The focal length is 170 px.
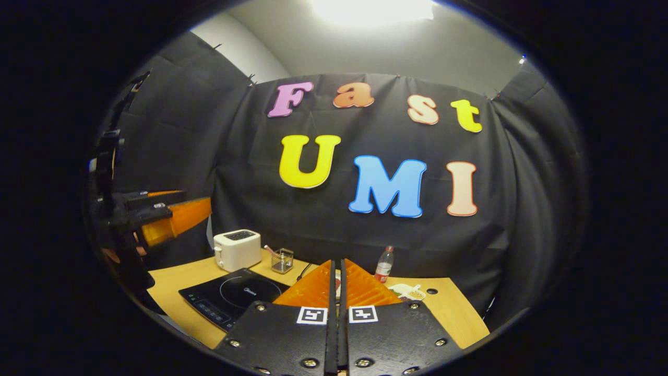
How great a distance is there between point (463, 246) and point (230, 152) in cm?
136.1

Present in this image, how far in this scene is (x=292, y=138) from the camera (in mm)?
834

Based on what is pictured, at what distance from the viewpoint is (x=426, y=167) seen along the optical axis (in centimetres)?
68.9

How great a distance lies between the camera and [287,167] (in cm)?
82.2

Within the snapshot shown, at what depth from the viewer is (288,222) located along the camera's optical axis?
31.86 inches

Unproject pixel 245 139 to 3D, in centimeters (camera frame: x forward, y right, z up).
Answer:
(83.3, -52.8, 35.1)

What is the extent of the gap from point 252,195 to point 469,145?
4.020ft

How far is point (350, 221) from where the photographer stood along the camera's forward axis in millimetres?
746

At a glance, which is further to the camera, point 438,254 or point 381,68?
point 381,68

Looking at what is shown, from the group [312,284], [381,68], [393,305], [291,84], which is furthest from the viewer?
[381,68]

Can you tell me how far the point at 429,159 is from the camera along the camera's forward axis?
690 millimetres

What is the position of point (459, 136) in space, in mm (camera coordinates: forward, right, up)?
(661, 661, 335)

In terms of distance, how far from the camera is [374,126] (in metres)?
0.771

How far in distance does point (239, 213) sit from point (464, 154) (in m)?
1.269

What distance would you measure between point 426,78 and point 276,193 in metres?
2.617

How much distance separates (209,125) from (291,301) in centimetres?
119.4

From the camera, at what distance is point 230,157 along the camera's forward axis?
0.811 m

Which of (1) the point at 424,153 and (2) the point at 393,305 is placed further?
(1) the point at 424,153

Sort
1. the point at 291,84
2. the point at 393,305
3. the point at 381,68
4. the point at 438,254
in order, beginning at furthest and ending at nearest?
the point at 381,68
the point at 291,84
the point at 438,254
the point at 393,305

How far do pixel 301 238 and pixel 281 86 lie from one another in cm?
110.2

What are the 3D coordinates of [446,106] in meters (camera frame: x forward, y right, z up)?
(0.702, 0.661, 0.578)

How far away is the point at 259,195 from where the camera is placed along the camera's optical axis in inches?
33.02

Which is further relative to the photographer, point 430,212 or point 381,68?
point 381,68
